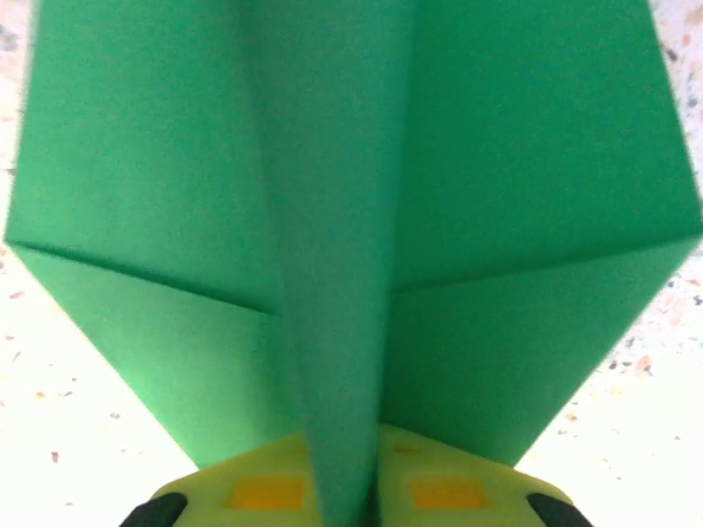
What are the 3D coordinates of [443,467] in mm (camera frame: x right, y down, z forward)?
(14, 31, 70)

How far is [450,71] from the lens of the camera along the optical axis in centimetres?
7.4

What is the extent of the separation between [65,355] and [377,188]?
66 millimetres

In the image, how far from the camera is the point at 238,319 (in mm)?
80

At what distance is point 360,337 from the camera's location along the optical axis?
0.081 meters

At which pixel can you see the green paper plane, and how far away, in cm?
[346, 164], 7.4 cm

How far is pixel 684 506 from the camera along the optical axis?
0.344 feet

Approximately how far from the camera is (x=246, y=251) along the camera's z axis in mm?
78

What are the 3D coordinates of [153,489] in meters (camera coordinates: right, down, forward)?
(-0.042, 0.048, 0.096)

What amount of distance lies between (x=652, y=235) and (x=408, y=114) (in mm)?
49

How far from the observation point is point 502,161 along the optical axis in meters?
0.078

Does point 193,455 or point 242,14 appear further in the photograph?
point 193,455

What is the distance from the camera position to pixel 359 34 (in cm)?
6.9

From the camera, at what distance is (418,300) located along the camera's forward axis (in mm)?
83

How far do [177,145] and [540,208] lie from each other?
0.061m

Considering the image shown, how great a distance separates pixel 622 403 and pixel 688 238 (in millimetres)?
36
